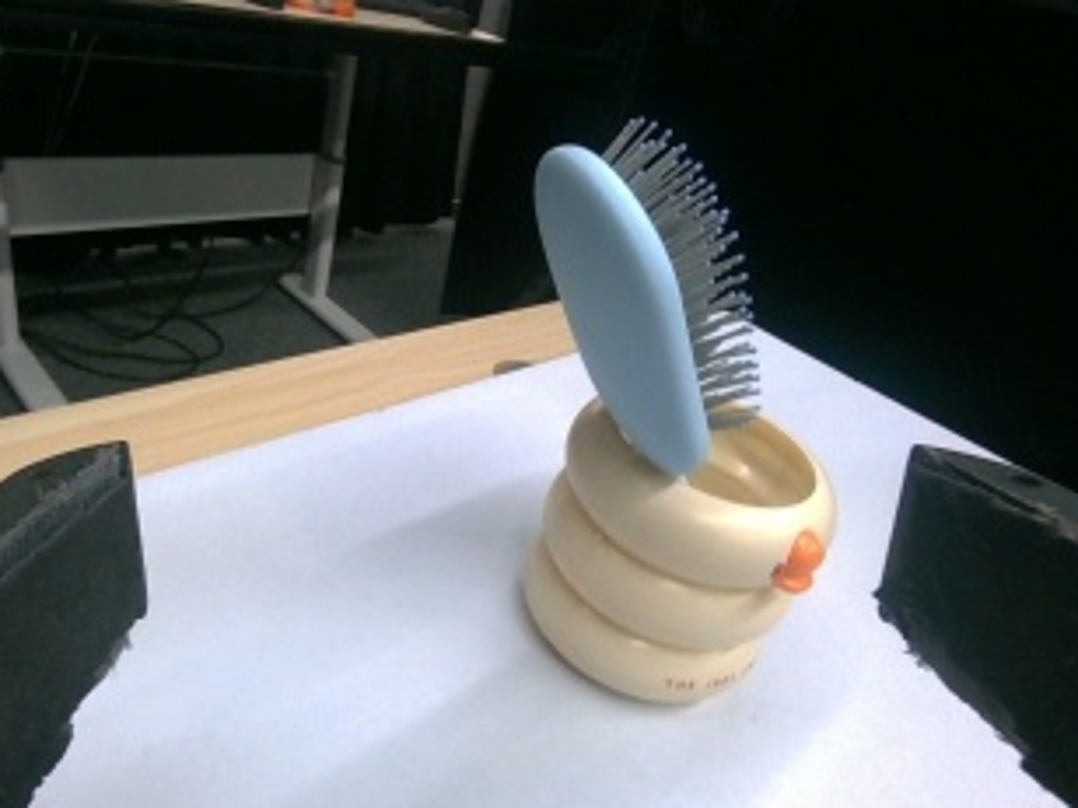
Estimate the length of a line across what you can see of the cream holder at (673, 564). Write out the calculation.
Real span ≈ 9.4 cm
Opposite edges: (549, 505), (800, 593)
Apparent span = √((800 - 549)² + (593 - 505)²) = 266 px
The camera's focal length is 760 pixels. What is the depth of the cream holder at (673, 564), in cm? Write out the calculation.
Distance = focal length · real span / apparent span = 760 · 9.4 / 266 = 26.9 cm
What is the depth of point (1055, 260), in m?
1.10
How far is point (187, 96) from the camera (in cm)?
158.0
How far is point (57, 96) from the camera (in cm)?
143.6
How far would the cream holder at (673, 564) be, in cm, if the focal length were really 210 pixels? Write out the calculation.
Distance = focal length · real span / apparent span = 210 · 9.4 / 266 = 7.4 cm
